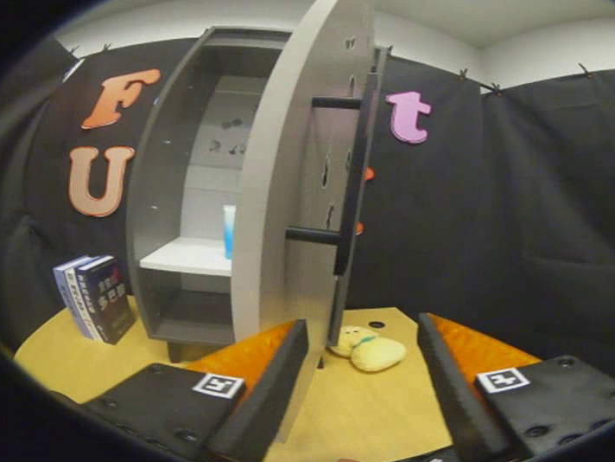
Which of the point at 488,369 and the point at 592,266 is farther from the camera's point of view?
the point at 592,266

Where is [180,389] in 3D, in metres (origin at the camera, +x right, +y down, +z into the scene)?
(-0.044, 0.058, 0.071)

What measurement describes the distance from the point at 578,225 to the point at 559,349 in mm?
577

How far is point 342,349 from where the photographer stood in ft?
2.080

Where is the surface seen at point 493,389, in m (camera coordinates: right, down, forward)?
(0.053, 0.056, 0.058)

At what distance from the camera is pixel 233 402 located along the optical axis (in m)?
0.071

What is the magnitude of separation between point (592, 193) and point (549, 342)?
2.294 ft

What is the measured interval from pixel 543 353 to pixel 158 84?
78.14 inches

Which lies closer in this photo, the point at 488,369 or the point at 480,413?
the point at 480,413

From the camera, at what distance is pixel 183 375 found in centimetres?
7.9

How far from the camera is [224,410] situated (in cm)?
6.5

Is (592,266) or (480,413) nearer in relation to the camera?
(480,413)

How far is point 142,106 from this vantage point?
2.849 ft

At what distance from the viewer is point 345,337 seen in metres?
0.657

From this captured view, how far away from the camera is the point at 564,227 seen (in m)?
0.742

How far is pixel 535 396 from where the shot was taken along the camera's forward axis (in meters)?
0.047

